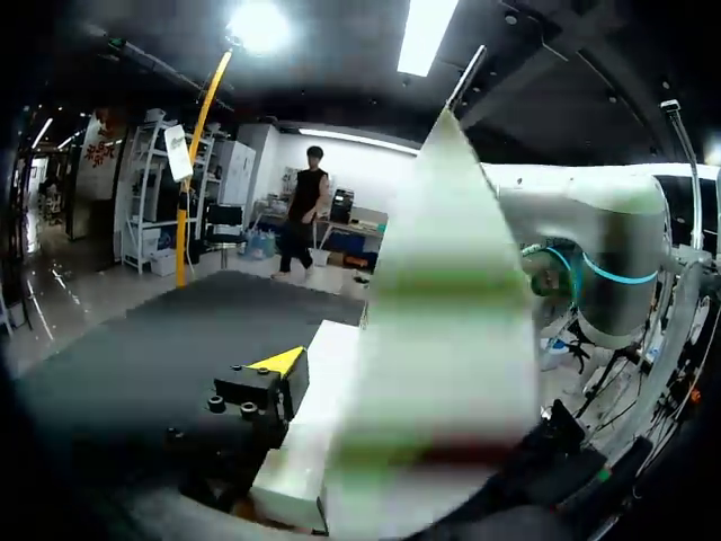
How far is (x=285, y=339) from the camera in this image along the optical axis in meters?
0.42

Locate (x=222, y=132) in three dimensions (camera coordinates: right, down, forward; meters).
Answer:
(-2.316, -2.192, 2.998)

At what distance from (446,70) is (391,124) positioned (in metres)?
1.99

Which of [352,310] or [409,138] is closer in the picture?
[352,310]

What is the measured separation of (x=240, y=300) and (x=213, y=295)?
77 millimetres

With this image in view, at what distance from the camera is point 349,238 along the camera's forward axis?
14.860 feet

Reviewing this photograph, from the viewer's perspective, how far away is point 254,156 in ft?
13.10

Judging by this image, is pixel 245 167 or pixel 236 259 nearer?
pixel 236 259

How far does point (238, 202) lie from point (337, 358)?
448.9 cm

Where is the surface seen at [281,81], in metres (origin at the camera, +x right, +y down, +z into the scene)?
(-1.415, -3.188, 3.062)

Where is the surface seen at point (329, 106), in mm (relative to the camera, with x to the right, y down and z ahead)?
(-677, -3260, 4097)

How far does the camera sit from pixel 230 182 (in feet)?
11.37

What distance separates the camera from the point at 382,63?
96.18 inches

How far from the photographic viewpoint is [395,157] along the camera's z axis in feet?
14.79

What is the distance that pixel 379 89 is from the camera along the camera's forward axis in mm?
3208

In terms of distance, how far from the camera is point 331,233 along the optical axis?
4.54m

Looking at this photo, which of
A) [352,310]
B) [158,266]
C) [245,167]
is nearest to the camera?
[352,310]

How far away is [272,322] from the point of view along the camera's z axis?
47.4cm

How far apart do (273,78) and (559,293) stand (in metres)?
4.56

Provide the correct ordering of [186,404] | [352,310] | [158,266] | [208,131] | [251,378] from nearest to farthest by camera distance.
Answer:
1. [251,378]
2. [186,404]
3. [352,310]
4. [158,266]
5. [208,131]

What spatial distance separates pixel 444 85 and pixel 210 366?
3975 mm

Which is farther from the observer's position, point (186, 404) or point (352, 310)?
point (352, 310)

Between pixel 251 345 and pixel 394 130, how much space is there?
15.819 ft
